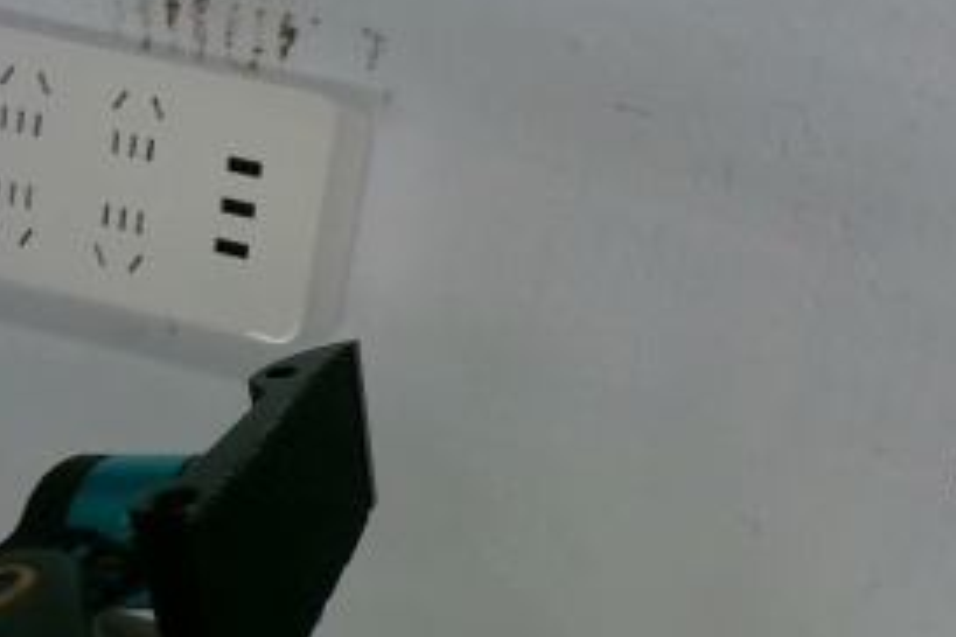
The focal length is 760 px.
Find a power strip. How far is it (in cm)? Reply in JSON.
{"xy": [110, 176], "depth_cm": 25.8}
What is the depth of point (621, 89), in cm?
26.6
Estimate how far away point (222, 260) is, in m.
0.258
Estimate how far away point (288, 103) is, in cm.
24.9
